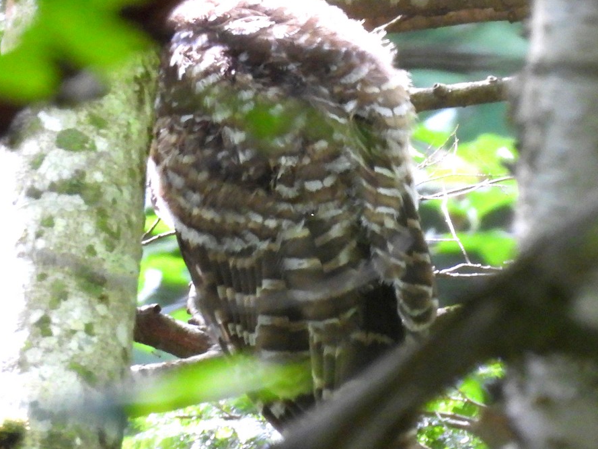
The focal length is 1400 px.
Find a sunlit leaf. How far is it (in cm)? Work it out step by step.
Position in the image: (219, 384)
Edge pixels: (130, 396), (310, 372)
Apparent size = √((310 − 130)² + (396 − 372)²) = 182 px
True size ≈ 7.7 cm
Distance from the camera = focal length × true size ÷ apparent size = 1400 × 7.7 ÷ 182 = 59.2 cm
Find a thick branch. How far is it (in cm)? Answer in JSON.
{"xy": [439, 0], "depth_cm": 161.9}
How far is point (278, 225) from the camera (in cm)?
144.9
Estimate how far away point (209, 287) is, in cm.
152.7
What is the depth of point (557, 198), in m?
0.681
